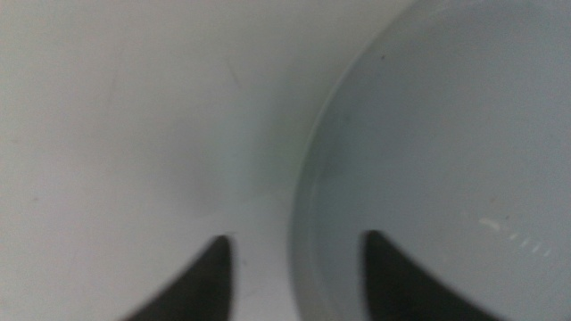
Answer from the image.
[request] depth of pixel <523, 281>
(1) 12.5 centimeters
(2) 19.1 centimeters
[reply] 2
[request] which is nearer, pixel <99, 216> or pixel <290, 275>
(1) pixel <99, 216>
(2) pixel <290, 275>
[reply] 1
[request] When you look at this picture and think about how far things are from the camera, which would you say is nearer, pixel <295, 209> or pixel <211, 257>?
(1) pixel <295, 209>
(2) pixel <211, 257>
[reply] 2
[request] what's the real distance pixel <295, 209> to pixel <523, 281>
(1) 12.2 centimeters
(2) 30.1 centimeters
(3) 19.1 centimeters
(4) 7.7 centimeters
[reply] 1
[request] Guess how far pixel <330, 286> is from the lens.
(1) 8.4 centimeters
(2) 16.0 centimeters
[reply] 2
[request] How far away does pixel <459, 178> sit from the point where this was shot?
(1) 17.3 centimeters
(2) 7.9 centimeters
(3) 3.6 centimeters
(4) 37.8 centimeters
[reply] 1
